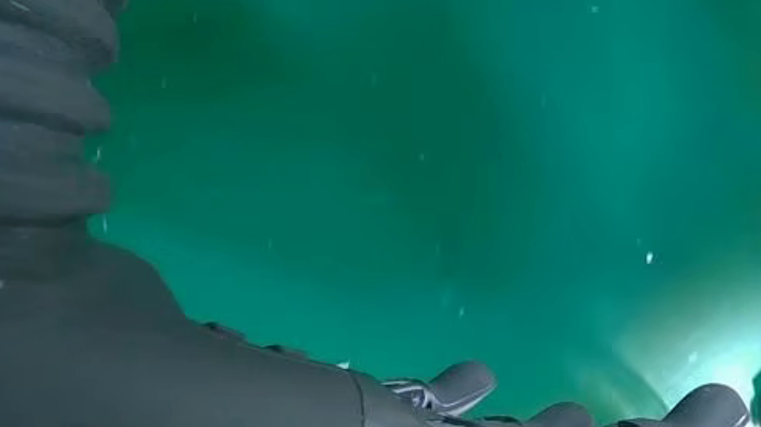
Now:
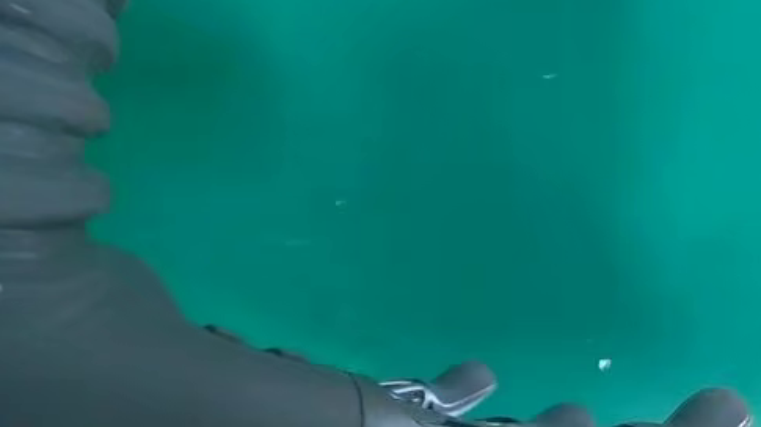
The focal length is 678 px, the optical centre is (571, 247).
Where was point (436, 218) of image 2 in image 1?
[505, 156]
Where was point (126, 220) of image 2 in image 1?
[246, 203]
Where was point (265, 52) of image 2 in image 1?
[346, 29]
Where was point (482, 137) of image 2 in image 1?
[540, 75]
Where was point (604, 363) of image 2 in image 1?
[650, 257]
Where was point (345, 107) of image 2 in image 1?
[421, 68]
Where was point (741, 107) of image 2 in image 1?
out of view
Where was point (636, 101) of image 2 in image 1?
[671, 19]
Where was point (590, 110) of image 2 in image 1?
[632, 34]
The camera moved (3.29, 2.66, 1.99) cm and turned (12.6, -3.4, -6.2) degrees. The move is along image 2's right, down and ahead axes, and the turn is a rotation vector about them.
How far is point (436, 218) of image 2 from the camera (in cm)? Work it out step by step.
In image 1: (505, 156)
Lens distortion: small
Corrected for the turn = (505, 156) rotated by (-12.6, 3.4, 6.2) degrees = (548, 301)
Parallax in x = 548 - 436 = 112 px
Pixels from centre = 548 - 571 = -23 px
Depth = (focal length * move right - pixels from centre * move ahead) / parallax = (678 * 3.29 - (-23) * 1.99) / 112 = (2230.62 - (-45.77)) / 112 = 2276.39 / 112 = 20.3 cm
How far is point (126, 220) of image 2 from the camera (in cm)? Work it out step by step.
In image 1: (246, 203)
Lens distortion: small
Corrected for the turn = (246, 203) rotated by (-12.6, 3.4, 6.2) degrees = (291, 320)
Parallax in x = 291 - 126 = 165 px
Pixels from centre = 291 - 571 = -280 px
Depth = (focal length * move right - pixels from centre * move ahead) / parallax = (678 * 3.29 - (-280) * 1.99) / 165 = (2230.62 - (-557.2)) / 165 = 2787.82 / 165 = 16.9 cm
